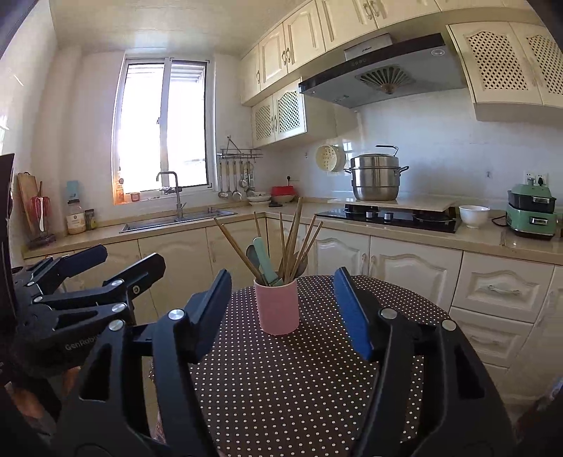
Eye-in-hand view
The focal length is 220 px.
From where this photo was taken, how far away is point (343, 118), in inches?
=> Roughly 60.1 inches.
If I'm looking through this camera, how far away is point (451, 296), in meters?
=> Close to 0.573 meters.
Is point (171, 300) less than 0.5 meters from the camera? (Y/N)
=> N
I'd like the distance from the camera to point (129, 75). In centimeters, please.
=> Estimated at 128.6 centimeters.
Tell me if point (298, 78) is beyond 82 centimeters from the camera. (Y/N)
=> Y
